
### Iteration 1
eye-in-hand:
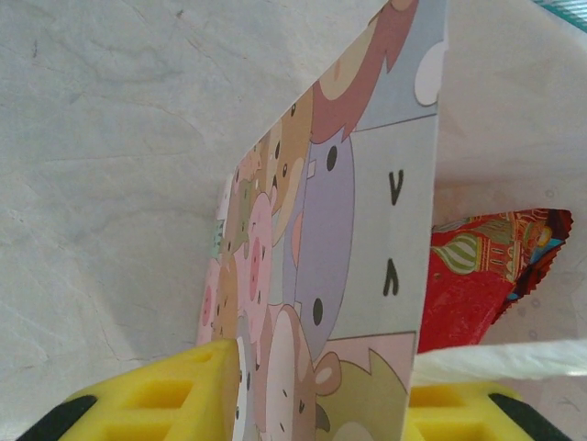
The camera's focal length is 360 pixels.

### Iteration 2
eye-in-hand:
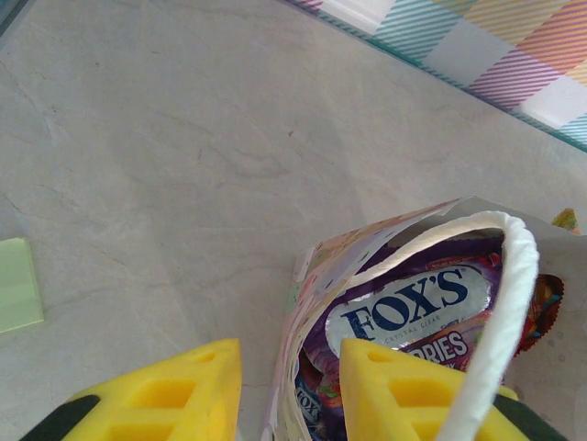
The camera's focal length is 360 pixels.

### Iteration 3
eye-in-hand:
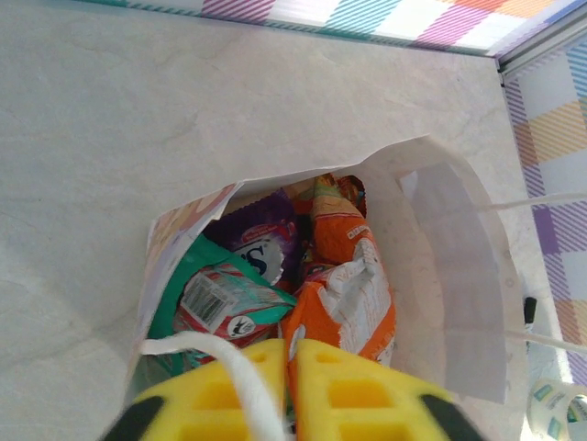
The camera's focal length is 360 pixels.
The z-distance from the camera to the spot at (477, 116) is sixty-two centimetres.
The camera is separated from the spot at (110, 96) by thirty-eight centimetres.
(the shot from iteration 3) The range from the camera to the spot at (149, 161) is thirty-nine centimetres.
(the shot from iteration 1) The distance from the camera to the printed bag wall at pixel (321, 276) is eight centimetres.
